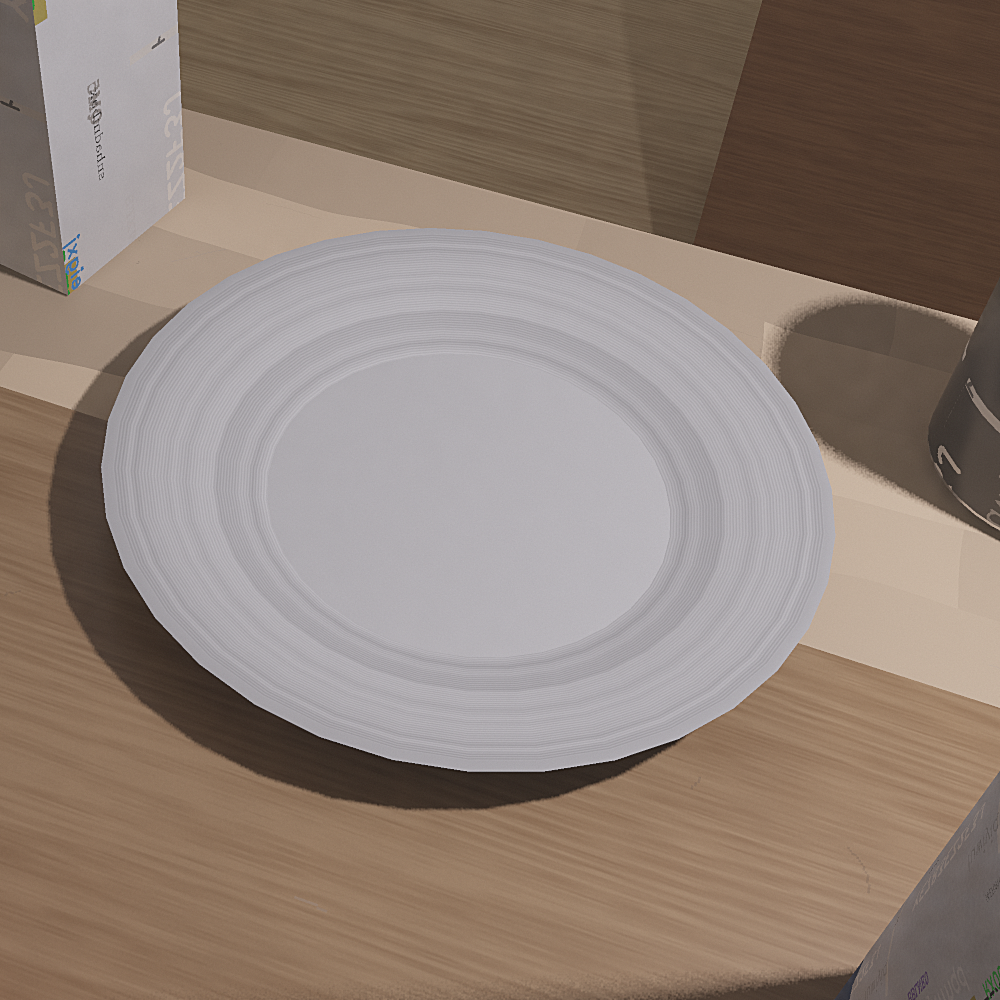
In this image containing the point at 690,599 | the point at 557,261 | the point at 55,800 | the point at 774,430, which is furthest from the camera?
the point at 557,261

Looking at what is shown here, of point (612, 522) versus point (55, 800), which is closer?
point (55, 800)

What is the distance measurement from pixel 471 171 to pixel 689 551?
1541 mm

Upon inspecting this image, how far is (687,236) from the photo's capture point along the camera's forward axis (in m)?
1.85

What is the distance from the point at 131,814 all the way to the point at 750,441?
8.24 inches

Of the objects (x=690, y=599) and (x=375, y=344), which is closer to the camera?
(x=690, y=599)

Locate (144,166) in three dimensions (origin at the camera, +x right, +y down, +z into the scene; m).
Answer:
(-0.116, -0.109, 0.471)

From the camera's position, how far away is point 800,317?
1.651 feet

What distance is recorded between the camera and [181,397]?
41.7 cm

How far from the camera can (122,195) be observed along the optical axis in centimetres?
46.6

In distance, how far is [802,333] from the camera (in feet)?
1.63

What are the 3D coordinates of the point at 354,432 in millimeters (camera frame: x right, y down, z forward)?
(-44, -20, 431)

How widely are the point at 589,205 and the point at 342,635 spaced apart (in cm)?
155.6

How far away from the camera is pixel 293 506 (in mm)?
409

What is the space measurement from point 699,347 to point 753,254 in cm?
118.6

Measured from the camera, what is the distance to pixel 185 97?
1915 mm

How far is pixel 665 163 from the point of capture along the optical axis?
195.4cm

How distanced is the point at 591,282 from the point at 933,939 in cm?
27.2

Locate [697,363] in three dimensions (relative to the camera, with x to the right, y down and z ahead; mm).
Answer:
(62, -43, 455)

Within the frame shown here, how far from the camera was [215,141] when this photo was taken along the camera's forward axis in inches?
20.80

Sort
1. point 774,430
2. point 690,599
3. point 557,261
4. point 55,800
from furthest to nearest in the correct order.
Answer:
1. point 557,261
2. point 774,430
3. point 690,599
4. point 55,800

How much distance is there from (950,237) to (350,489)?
125.3 centimetres
